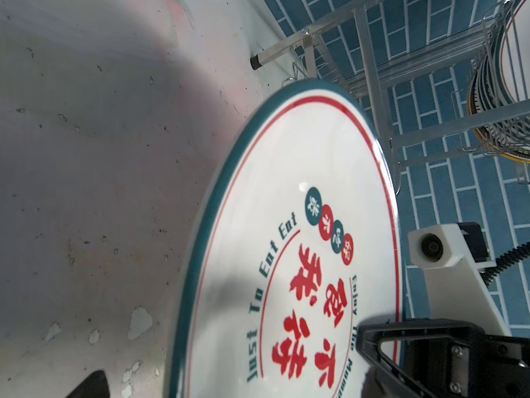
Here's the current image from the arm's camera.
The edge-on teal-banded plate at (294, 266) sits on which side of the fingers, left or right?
right

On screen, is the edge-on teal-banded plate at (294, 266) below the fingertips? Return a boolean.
false

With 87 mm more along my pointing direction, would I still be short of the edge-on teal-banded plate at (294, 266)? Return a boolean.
false

